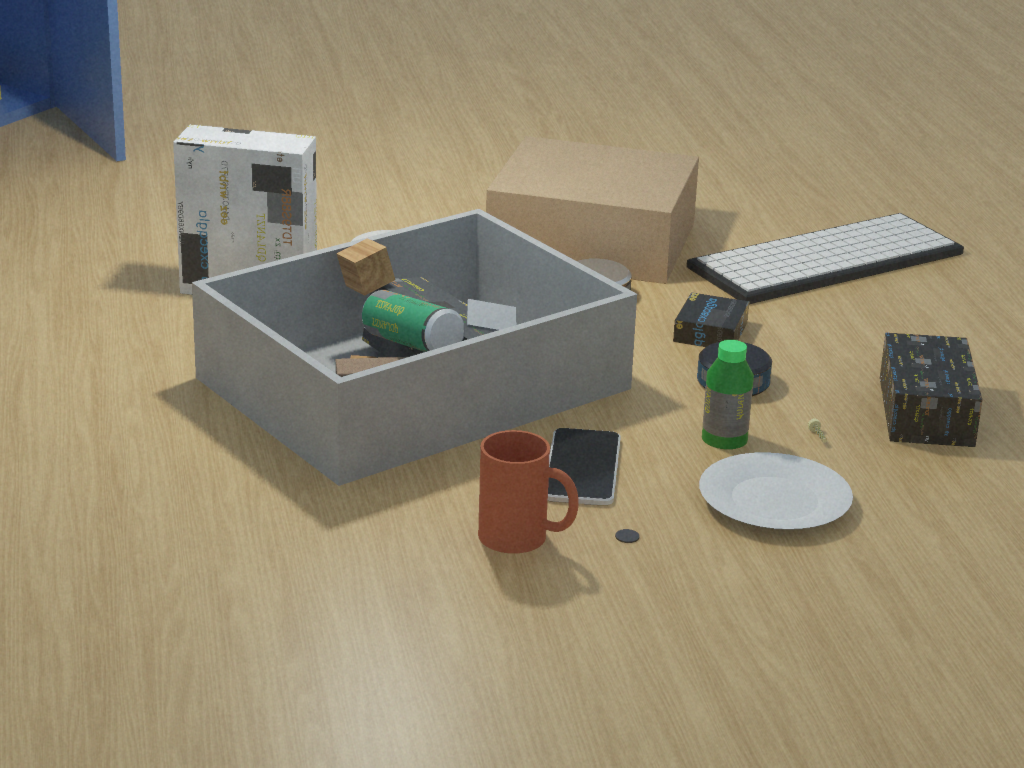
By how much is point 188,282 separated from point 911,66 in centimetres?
145.6

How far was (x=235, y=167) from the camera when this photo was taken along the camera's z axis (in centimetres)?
251.6

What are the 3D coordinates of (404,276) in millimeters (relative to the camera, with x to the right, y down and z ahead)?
(-129, -129, 2524)

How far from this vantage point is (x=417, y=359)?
2.195 meters

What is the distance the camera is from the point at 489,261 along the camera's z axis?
8.404ft

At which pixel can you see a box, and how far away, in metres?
(242, 199), 2.533 metres

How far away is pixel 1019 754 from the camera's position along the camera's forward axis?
1817 mm

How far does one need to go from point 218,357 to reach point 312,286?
0.162 meters

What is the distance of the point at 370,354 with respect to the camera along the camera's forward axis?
8.089 ft

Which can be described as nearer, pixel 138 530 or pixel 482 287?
pixel 138 530

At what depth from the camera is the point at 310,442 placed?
7.282 ft

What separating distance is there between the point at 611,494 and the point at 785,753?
17.49 inches

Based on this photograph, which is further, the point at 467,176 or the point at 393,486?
the point at 467,176

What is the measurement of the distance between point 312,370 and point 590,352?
343 millimetres

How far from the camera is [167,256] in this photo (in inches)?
106.59

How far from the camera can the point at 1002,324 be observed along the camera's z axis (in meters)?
2.603

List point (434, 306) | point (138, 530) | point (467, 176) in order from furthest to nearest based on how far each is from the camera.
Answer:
point (467, 176) → point (434, 306) → point (138, 530)

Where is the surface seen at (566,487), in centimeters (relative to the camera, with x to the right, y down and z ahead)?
(5.3, 10.1, 205.4)
